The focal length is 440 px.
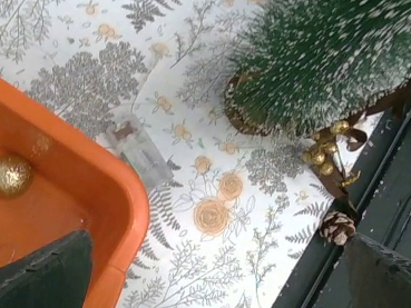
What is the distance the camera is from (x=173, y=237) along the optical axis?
0.447 m

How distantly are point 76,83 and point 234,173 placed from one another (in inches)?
7.50

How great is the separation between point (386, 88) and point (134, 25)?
30.7 cm

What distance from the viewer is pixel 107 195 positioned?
0.359m

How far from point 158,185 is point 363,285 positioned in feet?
1.120

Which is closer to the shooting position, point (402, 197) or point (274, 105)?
point (274, 105)

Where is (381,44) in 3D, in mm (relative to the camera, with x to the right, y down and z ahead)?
(89, -55, 220)

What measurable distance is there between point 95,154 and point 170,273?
0.168 metres

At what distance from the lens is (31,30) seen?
0.447m

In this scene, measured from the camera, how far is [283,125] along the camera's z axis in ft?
1.281

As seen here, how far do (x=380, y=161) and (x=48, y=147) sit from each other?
0.415 m

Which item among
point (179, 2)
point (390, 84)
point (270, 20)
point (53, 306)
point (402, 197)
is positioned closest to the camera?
point (53, 306)

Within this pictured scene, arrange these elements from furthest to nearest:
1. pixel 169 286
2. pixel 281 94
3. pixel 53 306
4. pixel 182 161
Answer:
pixel 182 161 → pixel 169 286 → pixel 281 94 → pixel 53 306

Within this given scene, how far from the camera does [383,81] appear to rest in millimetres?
253

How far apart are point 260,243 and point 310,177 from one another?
0.104m

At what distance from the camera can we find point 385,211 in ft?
1.760

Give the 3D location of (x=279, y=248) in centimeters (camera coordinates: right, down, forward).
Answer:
(8.3, 10.7, 48.1)

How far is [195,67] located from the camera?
0.496 m

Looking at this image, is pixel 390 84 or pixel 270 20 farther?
pixel 270 20

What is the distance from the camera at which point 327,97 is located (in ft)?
0.966

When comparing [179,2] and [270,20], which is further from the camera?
[179,2]

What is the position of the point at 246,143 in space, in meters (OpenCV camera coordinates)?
(0.047, -0.011, 0.496)

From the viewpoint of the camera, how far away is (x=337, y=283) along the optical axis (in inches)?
19.44
